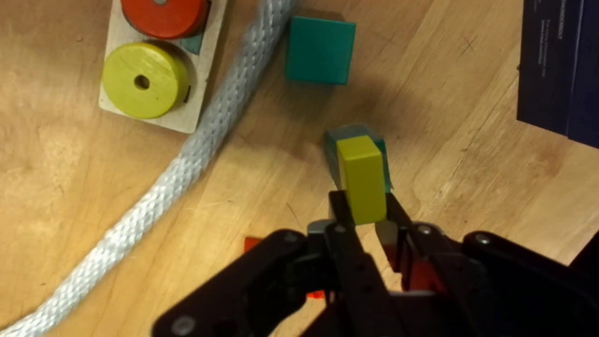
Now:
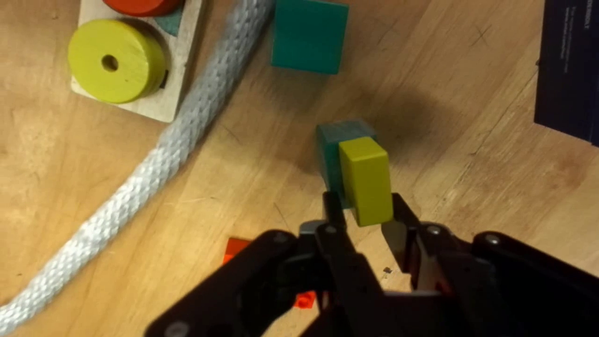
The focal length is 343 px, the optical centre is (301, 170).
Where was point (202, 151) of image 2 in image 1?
[219, 159]
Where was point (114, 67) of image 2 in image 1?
[145, 86]
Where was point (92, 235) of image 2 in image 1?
[118, 242]
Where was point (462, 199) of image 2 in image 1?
[455, 191]
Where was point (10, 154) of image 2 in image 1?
[34, 169]
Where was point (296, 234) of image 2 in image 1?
[305, 233]
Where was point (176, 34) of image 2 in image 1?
[197, 53]
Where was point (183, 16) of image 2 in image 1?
[204, 36]
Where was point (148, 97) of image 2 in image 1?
[172, 111]
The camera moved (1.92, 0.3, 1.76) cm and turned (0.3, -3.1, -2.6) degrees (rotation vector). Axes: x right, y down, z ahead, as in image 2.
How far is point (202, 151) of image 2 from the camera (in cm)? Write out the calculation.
Match in image 1: (219, 159)
Lens distortion: small
Without the rotation = (219, 159) rotated by (-0.3, 3.1, 2.6) degrees = (239, 158)
Disparity in x = 239 − 202 = 37 px
Pixels from centre = 239 − 301 = -62 px
Depth = (focal length × move right − pixels from centre × move ahead) ÷ disparity = (343 × 1.92 − (-62) × 1.76) ÷ 37 = (658.56 − (-109.12)) ÷ 37 = 767.68 ÷ 37 = 20.7 cm
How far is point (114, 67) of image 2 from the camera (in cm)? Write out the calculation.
Match in image 1: (145, 86)
Lens distortion: small
Without the rotation = (145, 86) rotated by (-0.3, 3.1, 2.6) degrees = (171, 83)
Disparity in x = 171 − 114 = 57 px
Pixels from centre = 171 − 301 = -130 px
Depth = (focal length × move right − pixels from centre × move ahead) ÷ disparity = (343 × 1.92 − (-130) × 1.76) ÷ 57 = (658.56 − (-228.8)) ÷ 57 = 887.36 ÷ 57 = 15.6 cm
